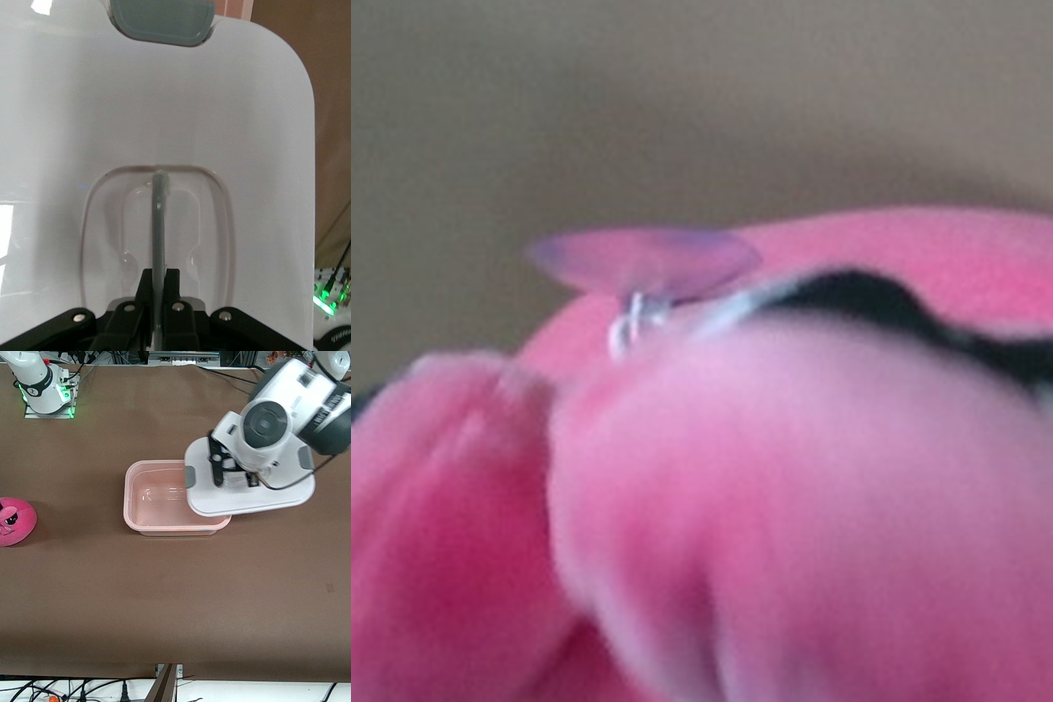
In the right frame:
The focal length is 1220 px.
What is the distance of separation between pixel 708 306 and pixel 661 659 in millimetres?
57

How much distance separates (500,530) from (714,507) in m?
0.029

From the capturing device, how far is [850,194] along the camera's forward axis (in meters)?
0.251

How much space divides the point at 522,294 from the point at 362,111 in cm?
5.1

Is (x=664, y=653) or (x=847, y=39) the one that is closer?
(x=664, y=653)

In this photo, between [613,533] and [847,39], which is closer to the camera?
[613,533]

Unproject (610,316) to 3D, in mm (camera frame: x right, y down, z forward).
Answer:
(-19, -7, 274)

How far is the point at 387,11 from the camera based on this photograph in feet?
0.898

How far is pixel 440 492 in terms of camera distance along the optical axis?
14.1 cm

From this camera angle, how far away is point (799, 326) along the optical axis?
5.66 inches

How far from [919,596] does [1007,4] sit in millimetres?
150

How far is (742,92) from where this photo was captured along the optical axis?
0.254 metres

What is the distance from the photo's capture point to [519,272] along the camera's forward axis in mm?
279

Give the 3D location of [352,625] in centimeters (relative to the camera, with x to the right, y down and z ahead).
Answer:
(-3.6, 2.9, 13.3)

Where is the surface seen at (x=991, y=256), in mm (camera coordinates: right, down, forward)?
(57, -19, 234)

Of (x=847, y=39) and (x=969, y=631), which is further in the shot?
(x=847, y=39)

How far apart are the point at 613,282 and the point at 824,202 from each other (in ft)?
0.160

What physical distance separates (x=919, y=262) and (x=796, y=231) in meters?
0.029

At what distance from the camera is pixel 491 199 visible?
0.277m

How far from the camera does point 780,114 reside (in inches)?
9.92

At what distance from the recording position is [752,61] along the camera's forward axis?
0.251 m
